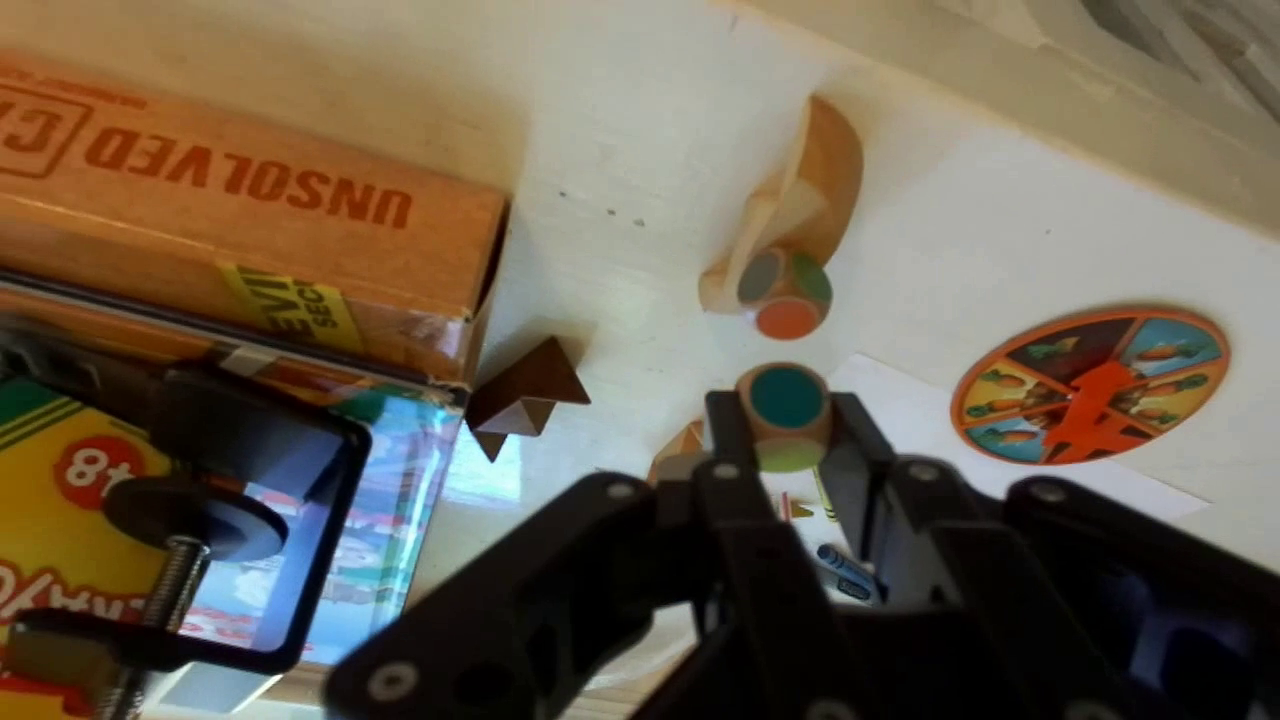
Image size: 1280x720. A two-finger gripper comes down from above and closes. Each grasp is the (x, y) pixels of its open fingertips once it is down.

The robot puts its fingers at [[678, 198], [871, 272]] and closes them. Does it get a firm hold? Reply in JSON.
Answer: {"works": true}

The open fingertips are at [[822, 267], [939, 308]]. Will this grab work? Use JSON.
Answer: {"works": false, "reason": "finger_hits_object"}

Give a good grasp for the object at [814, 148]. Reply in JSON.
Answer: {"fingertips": [[709, 211], [847, 260]]}

